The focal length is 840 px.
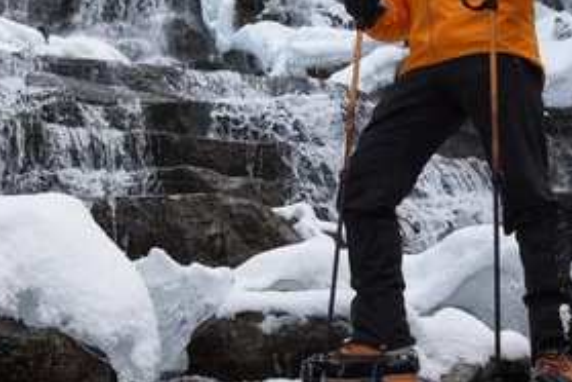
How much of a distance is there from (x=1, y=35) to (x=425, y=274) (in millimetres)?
12973

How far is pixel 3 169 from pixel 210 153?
2325mm

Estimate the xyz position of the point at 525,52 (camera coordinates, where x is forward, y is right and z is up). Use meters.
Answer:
(3.36, 0.92, 0.54)

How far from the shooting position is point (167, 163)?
956cm

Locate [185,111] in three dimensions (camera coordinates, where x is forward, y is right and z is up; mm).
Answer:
(11090, -1334, 1047)

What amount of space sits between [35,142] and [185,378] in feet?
19.7

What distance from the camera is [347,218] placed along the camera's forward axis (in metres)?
3.46

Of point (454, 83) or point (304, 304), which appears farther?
point (304, 304)

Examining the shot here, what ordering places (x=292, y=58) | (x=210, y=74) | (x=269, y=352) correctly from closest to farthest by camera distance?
(x=269, y=352)
(x=210, y=74)
(x=292, y=58)

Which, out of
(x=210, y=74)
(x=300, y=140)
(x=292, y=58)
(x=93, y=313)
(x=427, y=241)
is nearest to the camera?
(x=93, y=313)

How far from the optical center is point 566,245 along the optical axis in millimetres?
3250

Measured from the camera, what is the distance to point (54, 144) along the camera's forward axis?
30.3 feet

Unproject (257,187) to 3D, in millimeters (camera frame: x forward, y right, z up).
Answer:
(8405, -292, 36)

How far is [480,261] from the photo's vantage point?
5359mm

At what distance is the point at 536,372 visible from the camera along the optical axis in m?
3.18

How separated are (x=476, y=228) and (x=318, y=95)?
25.6 ft

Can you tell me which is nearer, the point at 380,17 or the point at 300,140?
the point at 380,17

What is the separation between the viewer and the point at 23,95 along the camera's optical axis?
1130 cm

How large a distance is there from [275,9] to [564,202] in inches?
641

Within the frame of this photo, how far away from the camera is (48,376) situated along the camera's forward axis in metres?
3.10

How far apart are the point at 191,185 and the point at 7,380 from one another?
543 cm

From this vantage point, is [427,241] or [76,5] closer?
[427,241]

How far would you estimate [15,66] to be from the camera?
12.6 m
